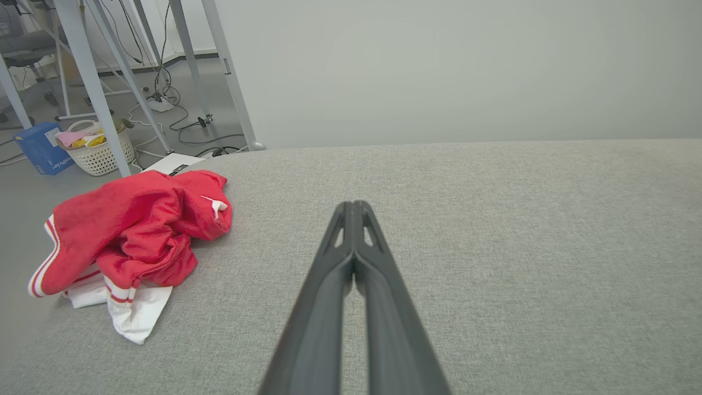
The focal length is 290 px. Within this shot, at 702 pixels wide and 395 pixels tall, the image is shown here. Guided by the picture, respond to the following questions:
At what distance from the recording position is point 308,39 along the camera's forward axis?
1.865 feet

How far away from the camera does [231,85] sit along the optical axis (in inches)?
25.63

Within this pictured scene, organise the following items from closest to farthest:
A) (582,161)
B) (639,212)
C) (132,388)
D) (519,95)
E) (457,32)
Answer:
(132,388), (639,212), (582,161), (457,32), (519,95)

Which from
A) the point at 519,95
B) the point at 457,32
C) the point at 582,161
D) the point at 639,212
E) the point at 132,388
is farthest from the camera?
the point at 519,95

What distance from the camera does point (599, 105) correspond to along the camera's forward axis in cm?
58.2

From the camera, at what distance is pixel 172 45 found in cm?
236.7

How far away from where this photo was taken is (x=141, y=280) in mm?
254

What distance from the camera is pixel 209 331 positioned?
231mm

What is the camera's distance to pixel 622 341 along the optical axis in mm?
202

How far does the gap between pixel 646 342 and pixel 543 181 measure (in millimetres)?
193

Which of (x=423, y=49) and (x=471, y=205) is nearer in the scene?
(x=471, y=205)

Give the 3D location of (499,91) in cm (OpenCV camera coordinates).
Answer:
(30.8, -22.0, 59.1)

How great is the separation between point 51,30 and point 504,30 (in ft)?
8.396

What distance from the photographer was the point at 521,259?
259 millimetres

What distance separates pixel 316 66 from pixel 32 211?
123.0 cm

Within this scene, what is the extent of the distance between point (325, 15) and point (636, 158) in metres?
0.553

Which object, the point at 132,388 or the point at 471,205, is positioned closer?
the point at 132,388

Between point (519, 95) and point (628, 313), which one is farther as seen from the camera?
point (519, 95)

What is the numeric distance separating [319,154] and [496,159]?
0.257m

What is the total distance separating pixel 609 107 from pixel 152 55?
2882mm

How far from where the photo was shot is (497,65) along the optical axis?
1.831 feet

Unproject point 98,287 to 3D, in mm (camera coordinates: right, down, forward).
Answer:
(-247, 89, 264)

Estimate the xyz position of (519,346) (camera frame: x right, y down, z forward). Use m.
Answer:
(0.121, 0.108, 0.206)
